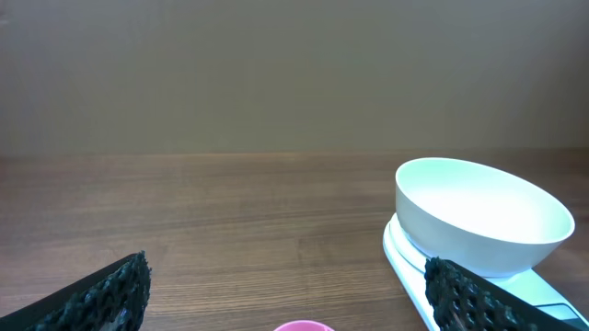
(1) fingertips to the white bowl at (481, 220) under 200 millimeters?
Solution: no
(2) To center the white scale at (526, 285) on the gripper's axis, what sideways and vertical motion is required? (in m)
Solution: It's 0.241 meters right and 0.174 meters down in the gripper's frame.
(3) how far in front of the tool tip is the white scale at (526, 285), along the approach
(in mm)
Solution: Roughly 151 millimeters ahead of the tips.
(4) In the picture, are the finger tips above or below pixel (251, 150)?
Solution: In the picture, the finger tips are below pixel (251, 150).
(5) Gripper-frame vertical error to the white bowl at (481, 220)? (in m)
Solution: The gripper's vertical error to the white bowl at (481, 220), expressed in its own frame, is 0.149 meters down.
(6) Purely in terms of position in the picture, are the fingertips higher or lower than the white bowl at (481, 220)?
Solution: In the picture, the fingertips appear lower than the white bowl at (481, 220).
